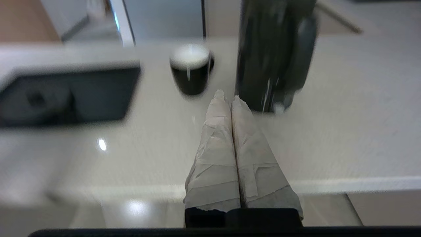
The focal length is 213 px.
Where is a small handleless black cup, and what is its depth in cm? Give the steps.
Position in the image: (191, 68)
Edges: (170, 65), (210, 73)
Apparent span = √((210 − 170)² + (73 − 65)²) = 41 px
True span ≈ 8.4 cm
Depth = focal length × true span ÷ apparent span = 213 × 8.4 ÷ 41 = 43.6 cm
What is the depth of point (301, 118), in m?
0.429
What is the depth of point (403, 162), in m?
0.361
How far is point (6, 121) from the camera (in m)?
0.418
